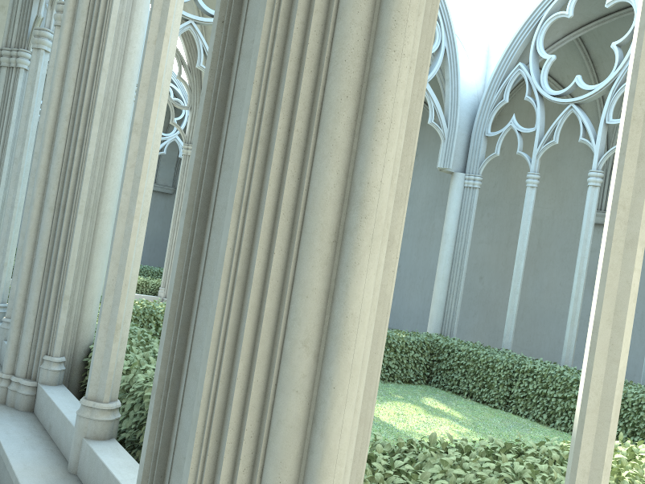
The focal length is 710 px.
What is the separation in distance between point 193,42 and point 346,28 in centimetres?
1430

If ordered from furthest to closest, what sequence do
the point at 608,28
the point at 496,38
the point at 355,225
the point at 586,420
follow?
the point at 496,38, the point at 608,28, the point at 586,420, the point at 355,225

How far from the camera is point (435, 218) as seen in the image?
21122 millimetres

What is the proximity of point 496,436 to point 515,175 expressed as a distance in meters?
11.0

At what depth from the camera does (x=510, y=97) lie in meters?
19.3

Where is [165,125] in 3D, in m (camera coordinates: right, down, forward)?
(-6.23, -4.64, 28.05)

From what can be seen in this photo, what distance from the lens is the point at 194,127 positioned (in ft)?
52.2

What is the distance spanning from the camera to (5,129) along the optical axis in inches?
371

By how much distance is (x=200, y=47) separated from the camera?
36.2 ft

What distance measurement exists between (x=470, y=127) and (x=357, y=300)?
12596 mm

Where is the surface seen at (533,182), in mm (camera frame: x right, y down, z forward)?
(3707, -1053, 12742)

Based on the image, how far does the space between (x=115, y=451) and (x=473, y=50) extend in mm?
13114

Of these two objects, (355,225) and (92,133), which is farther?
(92,133)

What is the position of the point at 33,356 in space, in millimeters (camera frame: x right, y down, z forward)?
(-2273, 901, 5504)

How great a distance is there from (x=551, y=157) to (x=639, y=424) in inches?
385

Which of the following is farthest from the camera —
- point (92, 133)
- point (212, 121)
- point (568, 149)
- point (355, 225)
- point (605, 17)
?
point (568, 149)

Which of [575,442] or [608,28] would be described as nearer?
[575,442]

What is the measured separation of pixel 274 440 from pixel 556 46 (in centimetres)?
1341

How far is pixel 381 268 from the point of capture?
2.39m

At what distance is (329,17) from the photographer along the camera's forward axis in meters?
2.32

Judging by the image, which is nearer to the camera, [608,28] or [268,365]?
[268,365]

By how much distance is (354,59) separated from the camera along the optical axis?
2.28 meters

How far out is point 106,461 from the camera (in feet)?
12.6
